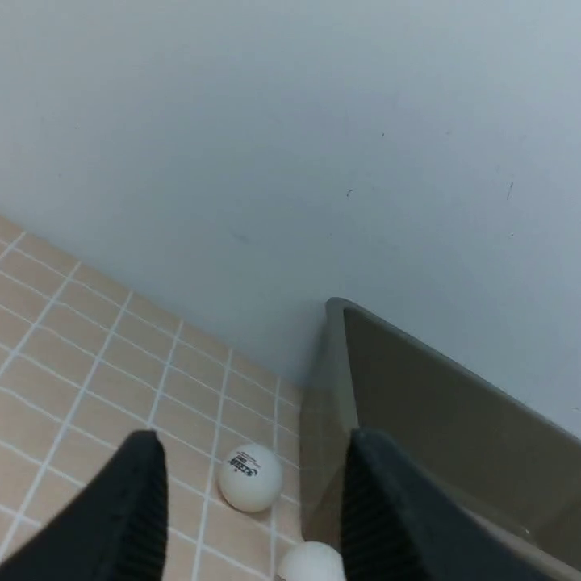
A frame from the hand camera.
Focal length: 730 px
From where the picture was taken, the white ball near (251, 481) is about 17 inches away.
